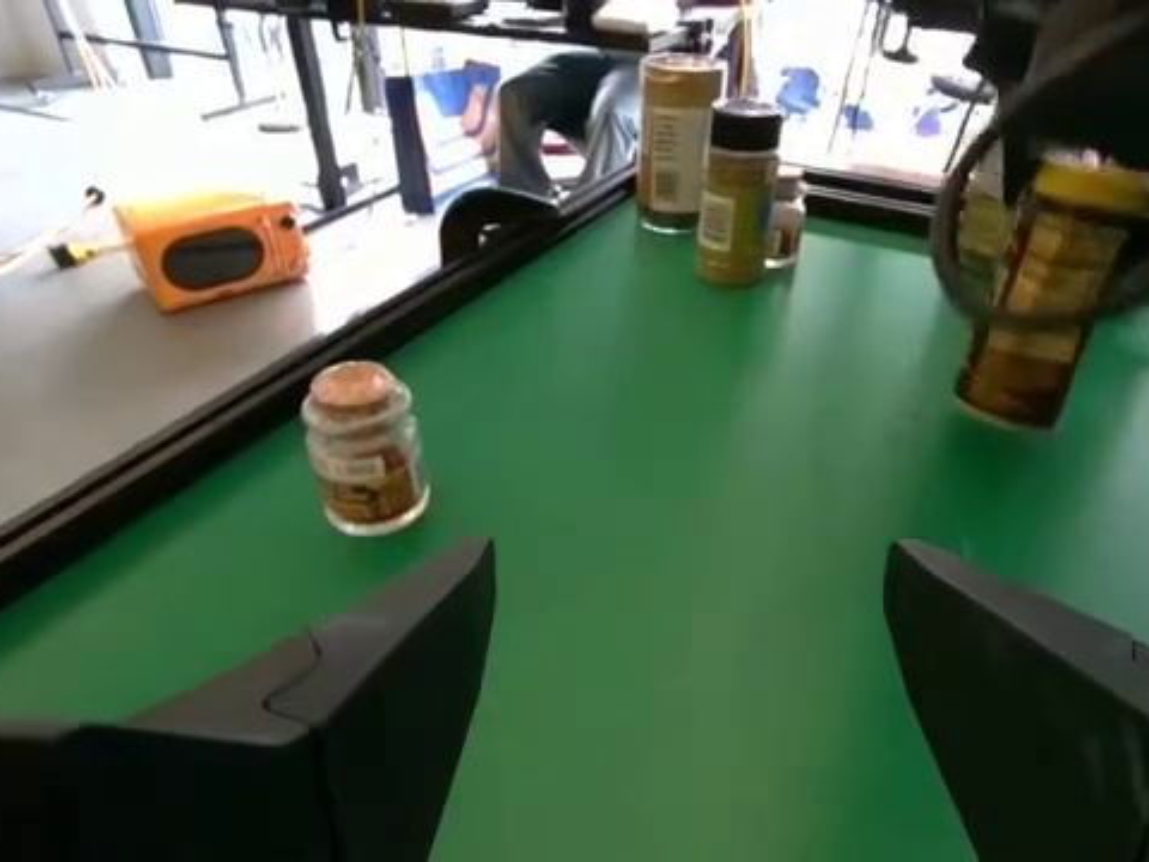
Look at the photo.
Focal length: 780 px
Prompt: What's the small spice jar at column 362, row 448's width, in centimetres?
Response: about 4.0 centimetres

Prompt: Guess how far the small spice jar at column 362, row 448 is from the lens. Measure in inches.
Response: about 11.0 inches

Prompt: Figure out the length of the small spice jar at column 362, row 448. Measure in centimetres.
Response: about 6.7 centimetres

